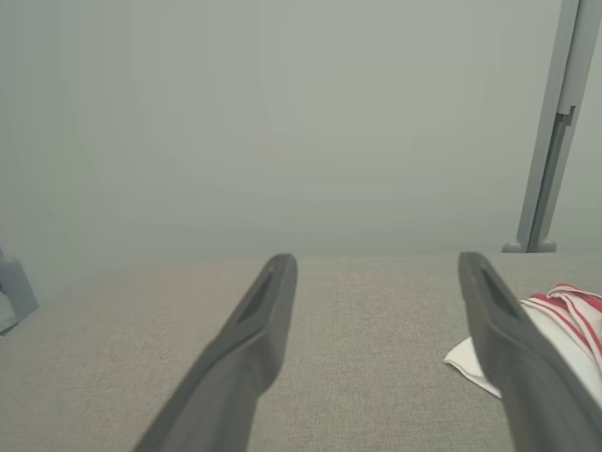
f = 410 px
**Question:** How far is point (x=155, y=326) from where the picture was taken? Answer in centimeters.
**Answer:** 40.0 centimeters.

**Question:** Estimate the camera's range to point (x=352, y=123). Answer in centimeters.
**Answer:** 69.4 centimeters.

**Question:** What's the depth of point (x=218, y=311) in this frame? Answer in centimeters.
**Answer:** 40.9 centimeters.

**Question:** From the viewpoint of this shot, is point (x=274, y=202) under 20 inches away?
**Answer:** No.

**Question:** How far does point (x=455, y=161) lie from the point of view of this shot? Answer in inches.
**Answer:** 27.6 inches.

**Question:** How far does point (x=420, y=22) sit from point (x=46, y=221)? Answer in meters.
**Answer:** 0.729 meters.

